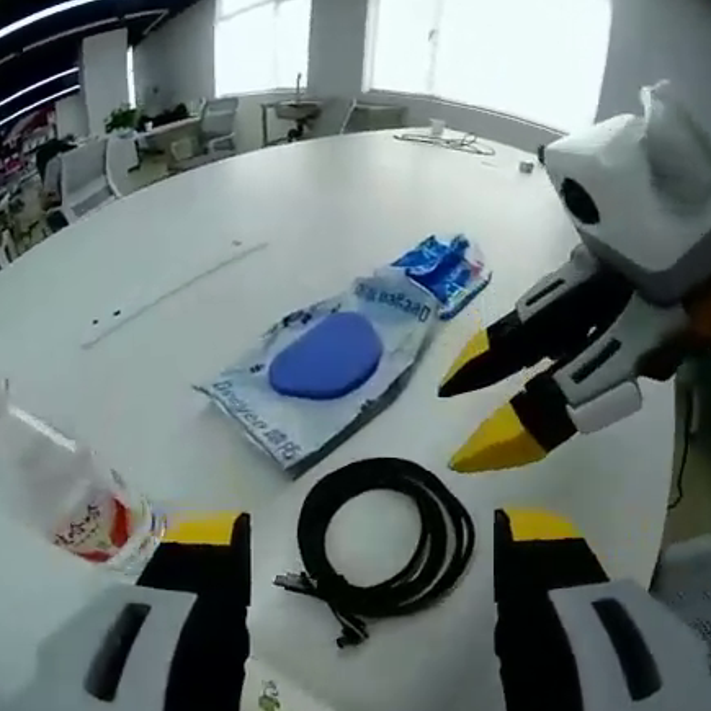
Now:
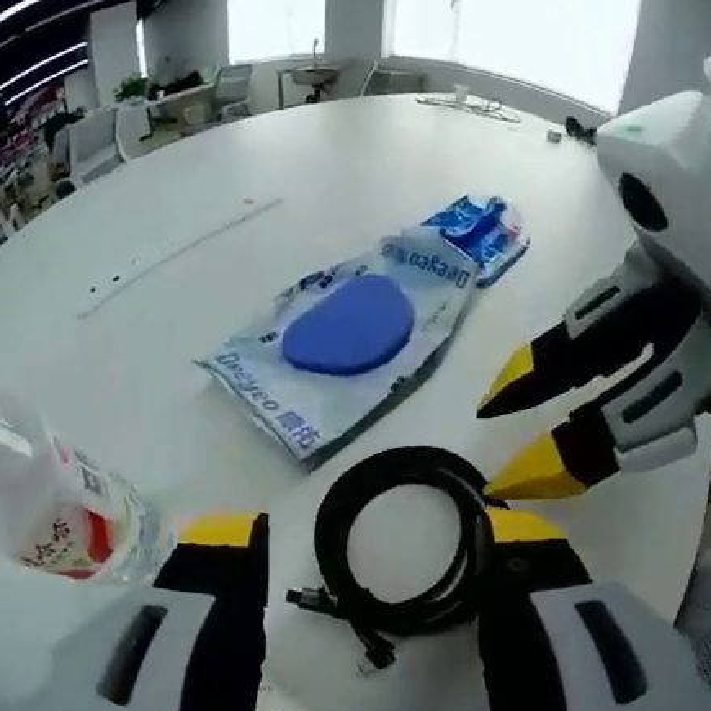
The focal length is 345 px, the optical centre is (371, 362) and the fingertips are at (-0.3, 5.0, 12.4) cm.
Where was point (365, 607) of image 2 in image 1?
[341, 591]
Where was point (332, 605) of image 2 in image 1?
[313, 587]
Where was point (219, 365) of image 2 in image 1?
[216, 391]
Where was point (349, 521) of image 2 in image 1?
[326, 520]
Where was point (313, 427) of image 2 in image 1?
[295, 442]
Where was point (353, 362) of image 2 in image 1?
[329, 387]
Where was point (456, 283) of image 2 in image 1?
[419, 318]
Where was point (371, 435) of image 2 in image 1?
[344, 449]
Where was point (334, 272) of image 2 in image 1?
[313, 310]
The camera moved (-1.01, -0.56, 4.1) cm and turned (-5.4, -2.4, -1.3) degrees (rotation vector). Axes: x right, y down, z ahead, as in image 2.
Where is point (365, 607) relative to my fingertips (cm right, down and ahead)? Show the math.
Same point in image 1: (341, 591)
Lens distortion: too large to triangulate
Estimated depth ≈ 13.4 cm
Right of the camera ≈ -0.3 cm
Down from the camera ≈ 11.7 cm
Offset = (right, down, depth) - fingertips = (-0.3, 11.7, 13.4) - (-0.3, 5.0, 12.4) = (0.0, 6.7, 1.0) cm
Between the fingers? no
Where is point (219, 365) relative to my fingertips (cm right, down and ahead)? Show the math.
Same point in image 1: (216, 391)
Lens distortion: too large to triangulate
Estimated depth ≈ 20.8 cm
Right of the camera ≈ -9.9 cm
Down from the camera ≈ 0.2 cm
Offset = (right, down, depth) - fingertips = (-9.9, 0.2, 20.8) - (-0.3, 5.0, 12.4) = (-9.6, -4.8, 8.4) cm
Between the fingers? no
